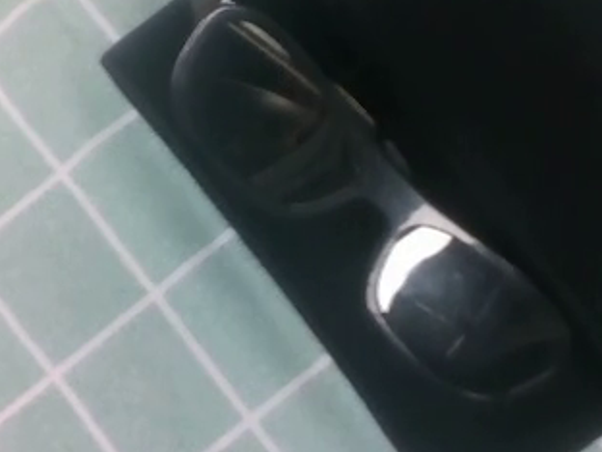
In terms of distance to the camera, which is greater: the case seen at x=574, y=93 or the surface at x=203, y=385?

surface at x=203, y=385

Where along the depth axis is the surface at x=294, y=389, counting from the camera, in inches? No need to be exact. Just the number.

14

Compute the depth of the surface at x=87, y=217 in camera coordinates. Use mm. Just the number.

359

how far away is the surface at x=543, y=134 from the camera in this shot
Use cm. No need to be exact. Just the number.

29

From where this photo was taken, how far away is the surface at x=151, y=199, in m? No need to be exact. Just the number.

0.36

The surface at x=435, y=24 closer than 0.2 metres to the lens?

no

